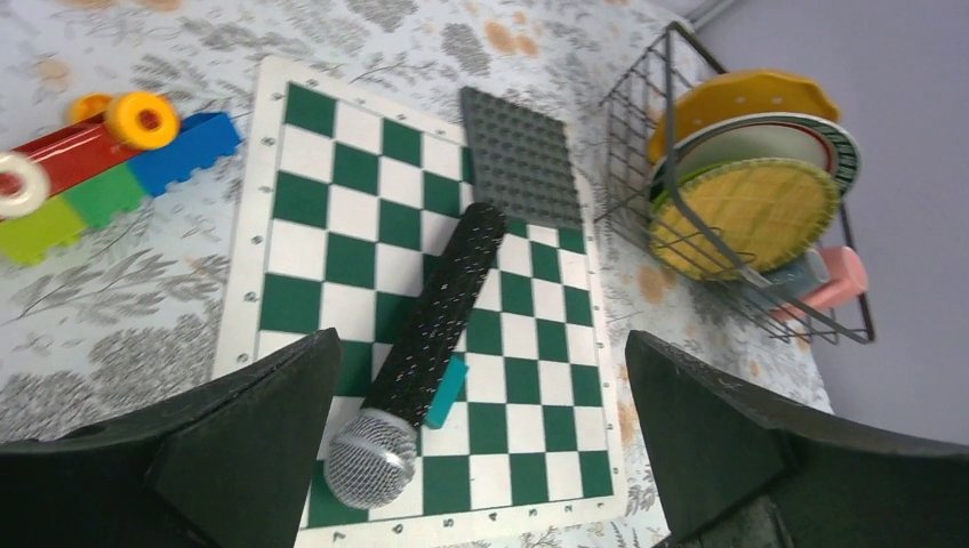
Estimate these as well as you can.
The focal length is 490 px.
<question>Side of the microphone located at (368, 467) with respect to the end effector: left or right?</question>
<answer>left</answer>
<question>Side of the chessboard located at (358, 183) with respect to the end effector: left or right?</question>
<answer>left</answer>
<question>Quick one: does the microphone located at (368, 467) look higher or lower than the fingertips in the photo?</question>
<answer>lower</answer>
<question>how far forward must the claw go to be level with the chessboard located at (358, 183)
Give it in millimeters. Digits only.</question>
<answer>206</answer>
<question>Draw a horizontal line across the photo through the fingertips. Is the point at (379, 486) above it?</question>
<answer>no</answer>
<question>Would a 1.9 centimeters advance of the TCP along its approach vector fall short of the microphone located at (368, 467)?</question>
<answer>no</answer>
